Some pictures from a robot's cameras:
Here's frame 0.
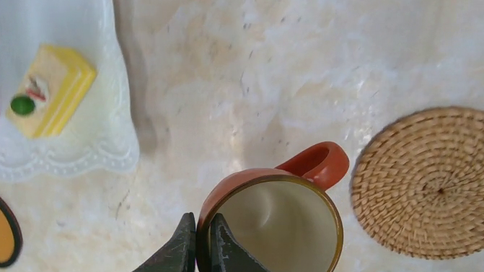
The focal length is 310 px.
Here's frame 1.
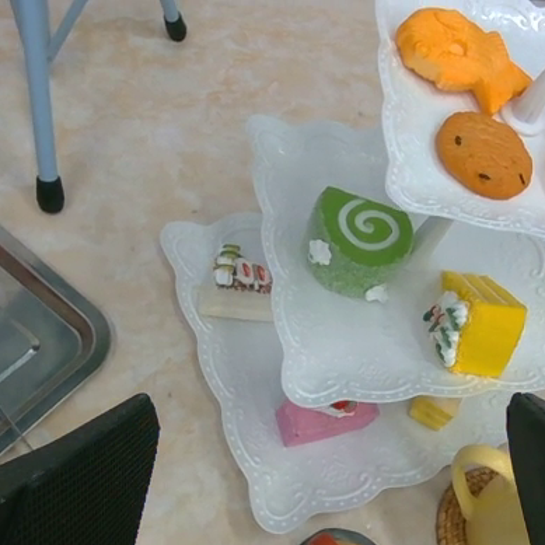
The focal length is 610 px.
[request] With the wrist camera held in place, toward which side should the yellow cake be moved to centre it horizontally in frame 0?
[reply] Right
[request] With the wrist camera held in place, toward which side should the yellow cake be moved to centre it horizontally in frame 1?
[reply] Left
